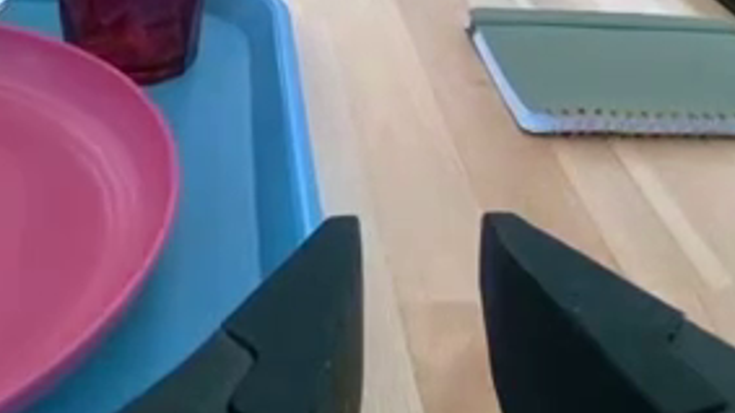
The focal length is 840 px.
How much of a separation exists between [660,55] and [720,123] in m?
0.072

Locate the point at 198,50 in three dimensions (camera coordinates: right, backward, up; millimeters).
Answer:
(-89, -439, 83)

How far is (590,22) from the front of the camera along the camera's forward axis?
20.44 inches

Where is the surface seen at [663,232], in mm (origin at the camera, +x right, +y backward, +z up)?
(127, -367, -10)

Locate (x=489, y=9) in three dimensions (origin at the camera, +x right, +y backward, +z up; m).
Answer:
(0.076, -0.516, 0.123)

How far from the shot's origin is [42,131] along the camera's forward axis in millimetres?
349

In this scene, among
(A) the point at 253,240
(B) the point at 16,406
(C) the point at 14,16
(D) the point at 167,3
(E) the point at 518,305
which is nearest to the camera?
(E) the point at 518,305

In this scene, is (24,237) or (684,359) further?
(24,237)

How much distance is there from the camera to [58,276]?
0.957 feet

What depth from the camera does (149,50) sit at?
39.8 cm

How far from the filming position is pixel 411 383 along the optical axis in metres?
0.284

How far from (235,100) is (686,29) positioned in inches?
11.65

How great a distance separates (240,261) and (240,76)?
5.58 inches

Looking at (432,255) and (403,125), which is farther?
(403,125)

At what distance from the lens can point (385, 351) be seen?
29.4cm

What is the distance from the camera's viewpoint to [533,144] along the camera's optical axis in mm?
413

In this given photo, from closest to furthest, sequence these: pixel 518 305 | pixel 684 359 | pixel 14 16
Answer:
pixel 684 359 < pixel 518 305 < pixel 14 16

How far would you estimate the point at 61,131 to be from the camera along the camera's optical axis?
0.348 m

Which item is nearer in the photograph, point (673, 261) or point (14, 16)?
point (673, 261)

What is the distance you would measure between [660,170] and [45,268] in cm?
27.9

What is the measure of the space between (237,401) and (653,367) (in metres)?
0.032

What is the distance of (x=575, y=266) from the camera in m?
0.089

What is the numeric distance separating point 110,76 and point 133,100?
19 mm
